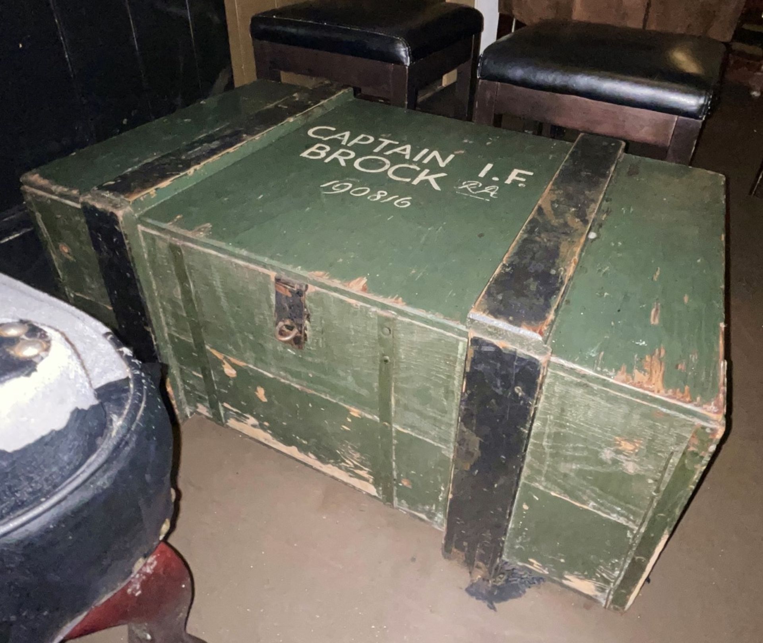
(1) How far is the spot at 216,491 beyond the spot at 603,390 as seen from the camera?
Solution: 40.4 cm.
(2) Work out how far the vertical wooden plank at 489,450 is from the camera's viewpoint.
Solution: 94.5 cm.
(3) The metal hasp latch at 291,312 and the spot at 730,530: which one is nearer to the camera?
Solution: The metal hasp latch at 291,312.
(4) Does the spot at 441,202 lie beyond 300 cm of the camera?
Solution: No.
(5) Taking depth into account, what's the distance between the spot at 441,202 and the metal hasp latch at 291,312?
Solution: 27.4 cm.
